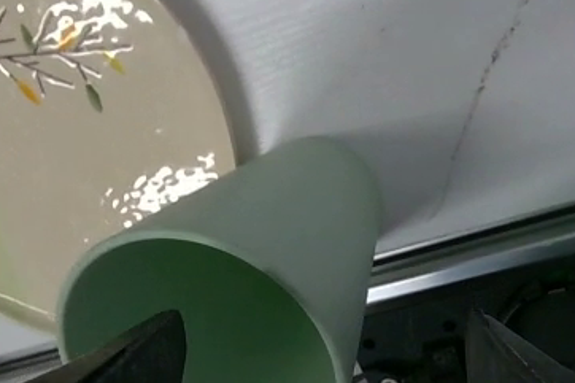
1. The mint cup stays put; if you carried the plate at (34, 105) there, would you move it right or left across the image?
Right
2. vertically in the picture, does the plate at (34, 105) go down or up to reach the mint cup?
Down
3. To get to the plate at (34, 105), which way along the depth axis does the mint cup move, closer to the camera or farther from it?
Farther
